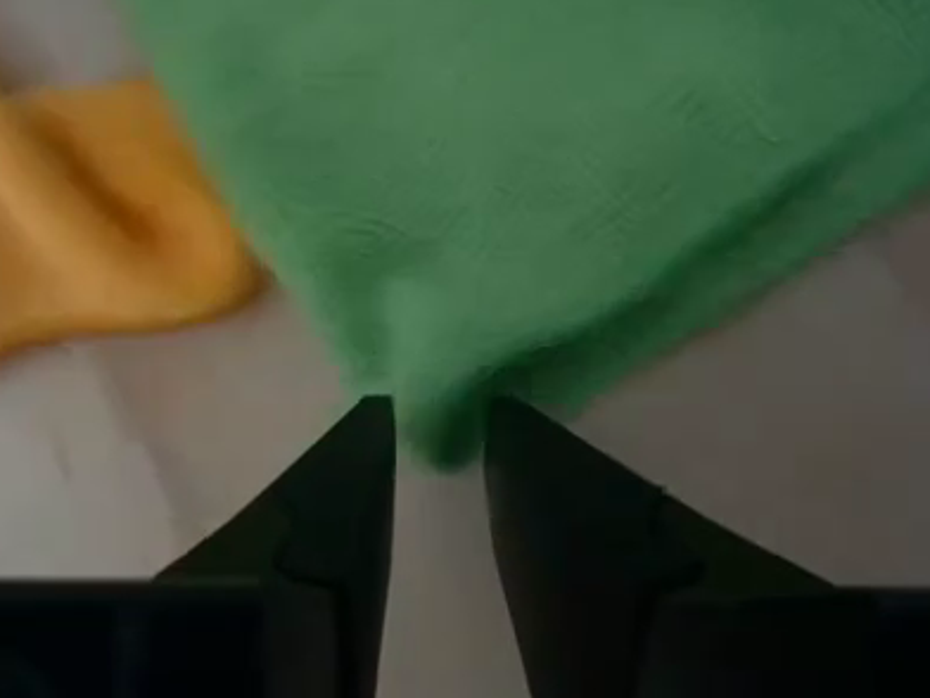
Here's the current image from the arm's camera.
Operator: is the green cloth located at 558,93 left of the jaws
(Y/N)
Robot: N
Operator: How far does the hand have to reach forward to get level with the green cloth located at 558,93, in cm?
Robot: Around 2.0 centimeters to go.
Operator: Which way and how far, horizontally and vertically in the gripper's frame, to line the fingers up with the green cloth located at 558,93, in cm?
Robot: Move 1.5 centimeters to the right and 4.6 centimeters up.
